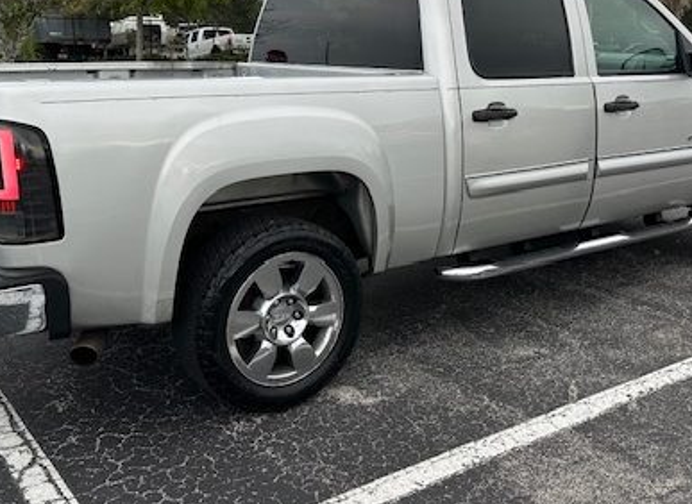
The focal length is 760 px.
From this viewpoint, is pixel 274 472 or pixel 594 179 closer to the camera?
pixel 274 472

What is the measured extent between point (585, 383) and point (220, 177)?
187cm

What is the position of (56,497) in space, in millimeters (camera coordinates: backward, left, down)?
(-2665, 974, 823)

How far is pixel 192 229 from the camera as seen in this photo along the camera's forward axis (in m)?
3.15

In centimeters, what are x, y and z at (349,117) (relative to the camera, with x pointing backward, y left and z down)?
(-304, -2, -54)

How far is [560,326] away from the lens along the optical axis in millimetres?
4099

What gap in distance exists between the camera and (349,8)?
388 centimetres

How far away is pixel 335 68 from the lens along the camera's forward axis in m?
3.83

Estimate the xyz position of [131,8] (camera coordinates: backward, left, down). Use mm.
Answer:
(-27055, 7733, -8804)

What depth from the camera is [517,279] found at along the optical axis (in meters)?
4.85

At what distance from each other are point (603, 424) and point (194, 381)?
165cm

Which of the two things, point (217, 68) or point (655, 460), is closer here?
point (655, 460)

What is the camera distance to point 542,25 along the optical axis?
3820 mm

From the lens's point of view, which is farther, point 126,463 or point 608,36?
point 608,36

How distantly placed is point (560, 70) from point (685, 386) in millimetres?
1633

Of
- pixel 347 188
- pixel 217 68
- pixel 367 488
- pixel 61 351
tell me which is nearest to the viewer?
pixel 367 488

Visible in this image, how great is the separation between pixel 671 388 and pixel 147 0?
89.4 feet

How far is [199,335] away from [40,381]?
1.06m

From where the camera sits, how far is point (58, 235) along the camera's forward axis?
2.55 metres

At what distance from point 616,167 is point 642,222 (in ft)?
4.85

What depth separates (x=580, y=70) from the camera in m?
3.90

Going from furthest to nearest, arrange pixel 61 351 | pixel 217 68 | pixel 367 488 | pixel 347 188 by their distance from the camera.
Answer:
pixel 217 68 > pixel 61 351 > pixel 347 188 > pixel 367 488

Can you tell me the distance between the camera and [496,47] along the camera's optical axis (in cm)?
360
